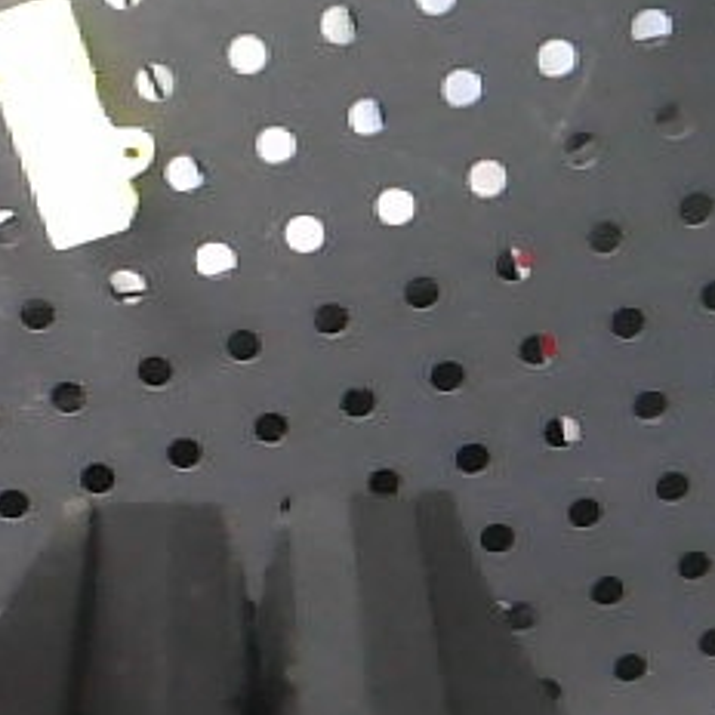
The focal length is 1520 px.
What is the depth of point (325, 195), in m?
0.25
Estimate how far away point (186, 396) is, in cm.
25.9
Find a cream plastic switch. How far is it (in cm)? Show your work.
Pixel: (63, 121)
Edges: (13, 8), (121, 233)
Size in pixels = sqrt((121 - 13)^2 + (233 - 8)^2) = 250 px
Actual size: about 3.8 cm
Depth = focal length * actual size / size in pixels = 1520 * 3.8 / 250 = 23.1 cm
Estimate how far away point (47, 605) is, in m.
0.10
